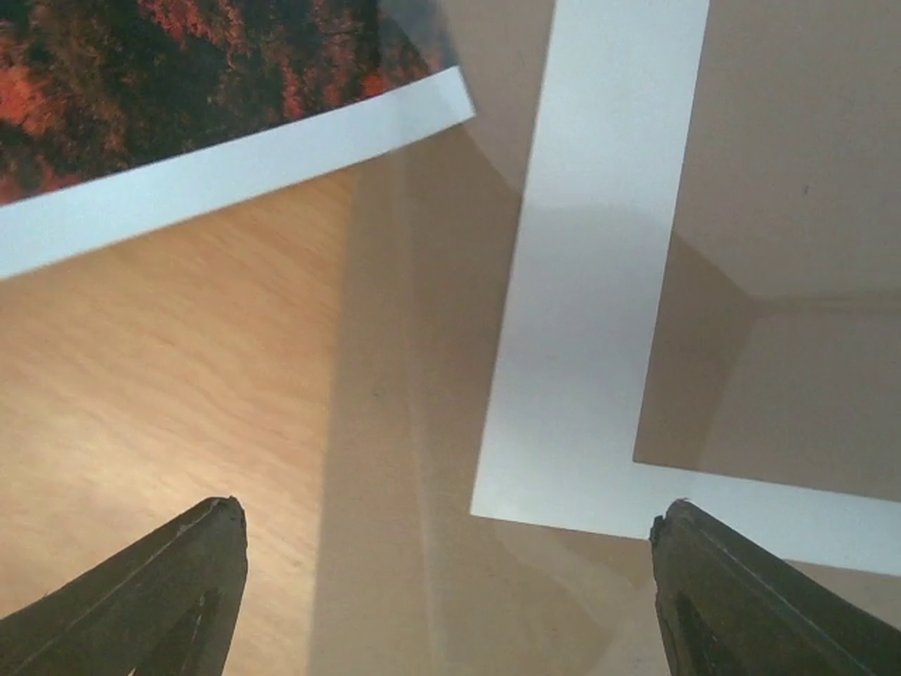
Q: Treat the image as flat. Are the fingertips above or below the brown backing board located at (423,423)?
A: below
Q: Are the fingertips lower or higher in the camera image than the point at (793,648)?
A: higher
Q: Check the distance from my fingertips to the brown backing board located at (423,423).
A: 8.7 cm
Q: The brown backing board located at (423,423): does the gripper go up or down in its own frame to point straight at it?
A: down
